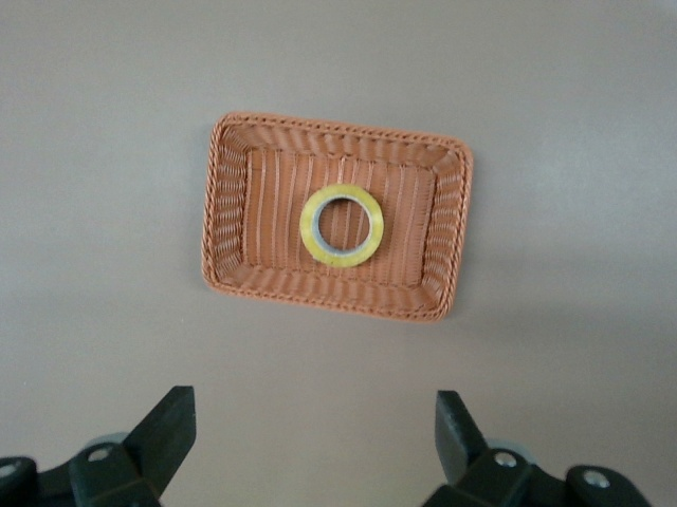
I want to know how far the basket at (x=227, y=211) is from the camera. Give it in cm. Maybe 58.2 centimeters.
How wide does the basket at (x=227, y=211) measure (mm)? Probably around 241 millimeters.
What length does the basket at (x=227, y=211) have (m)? Looks like 0.345 meters.
